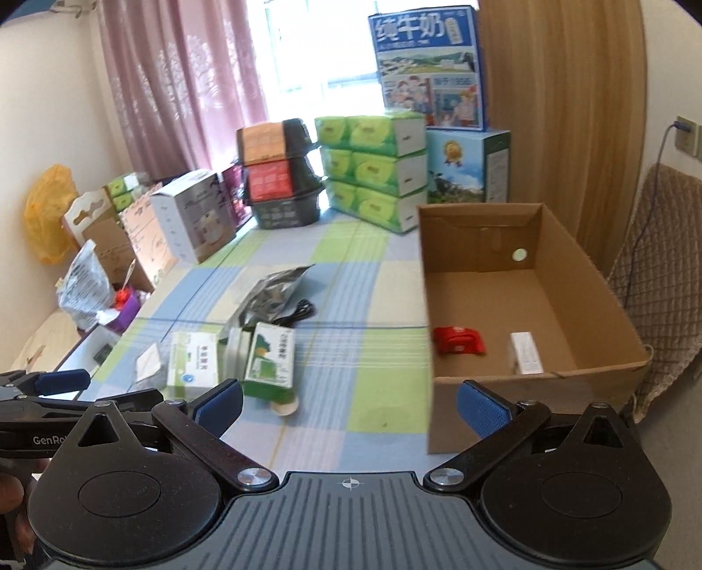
Which lies at a shorter distance from the camera: pixel (311, 301) or pixel (263, 65)?
[A] pixel (263, 65)
[B] pixel (311, 301)
=> B
Which sits closer to the camera, pixel (458, 46) or pixel (260, 240), in this frame?
[A] pixel (260, 240)
[B] pixel (458, 46)
=> B
Compute the depth of pixel (342, 54) in camera coordinates.
[A] 711mm
[B] 1401mm
[C] 183mm
[D] 361mm
=> B
